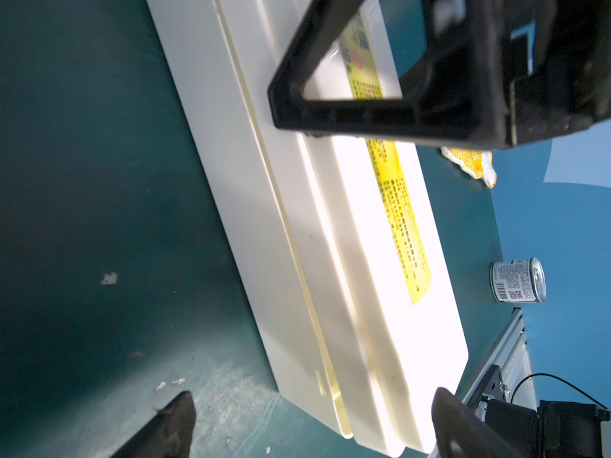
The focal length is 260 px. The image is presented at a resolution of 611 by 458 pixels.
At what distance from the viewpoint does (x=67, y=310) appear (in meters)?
0.12

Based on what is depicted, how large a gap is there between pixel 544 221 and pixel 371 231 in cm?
57.5

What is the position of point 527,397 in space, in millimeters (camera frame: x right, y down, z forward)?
(463, 329, 501)

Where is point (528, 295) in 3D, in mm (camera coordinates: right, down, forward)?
(371, 105, 408)

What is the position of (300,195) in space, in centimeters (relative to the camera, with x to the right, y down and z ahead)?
(-0.2, -1.3, 10.9)

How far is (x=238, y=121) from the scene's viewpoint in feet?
0.41

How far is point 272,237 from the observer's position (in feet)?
0.43

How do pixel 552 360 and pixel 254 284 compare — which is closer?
pixel 254 284

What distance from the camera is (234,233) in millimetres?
158

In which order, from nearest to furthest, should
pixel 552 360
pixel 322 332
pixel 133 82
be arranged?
pixel 322 332
pixel 133 82
pixel 552 360

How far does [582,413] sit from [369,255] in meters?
0.38

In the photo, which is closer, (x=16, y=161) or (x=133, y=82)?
(x=16, y=161)

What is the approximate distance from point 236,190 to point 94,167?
0.228ft

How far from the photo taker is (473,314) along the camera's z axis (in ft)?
1.28

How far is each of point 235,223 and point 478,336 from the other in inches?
16.96

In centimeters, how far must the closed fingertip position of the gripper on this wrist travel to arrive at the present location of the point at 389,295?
4.4

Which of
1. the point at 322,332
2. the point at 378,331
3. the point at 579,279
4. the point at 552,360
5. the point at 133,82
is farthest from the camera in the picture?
the point at 552,360

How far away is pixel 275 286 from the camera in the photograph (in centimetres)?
14.0

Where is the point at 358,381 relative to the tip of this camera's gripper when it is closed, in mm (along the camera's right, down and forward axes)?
(22, 12, 23)

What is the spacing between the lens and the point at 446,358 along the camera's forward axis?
0.416 ft

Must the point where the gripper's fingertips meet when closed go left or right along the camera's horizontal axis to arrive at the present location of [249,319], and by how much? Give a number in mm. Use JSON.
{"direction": "left", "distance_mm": 41}

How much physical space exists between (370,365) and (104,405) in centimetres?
12.9

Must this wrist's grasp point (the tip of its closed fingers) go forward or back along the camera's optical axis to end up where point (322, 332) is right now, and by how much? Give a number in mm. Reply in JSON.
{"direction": "forward", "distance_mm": 32}

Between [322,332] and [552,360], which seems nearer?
[322,332]

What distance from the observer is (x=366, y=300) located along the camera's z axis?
0.10m

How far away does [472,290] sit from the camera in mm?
398

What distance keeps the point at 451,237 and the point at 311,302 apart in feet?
1.08
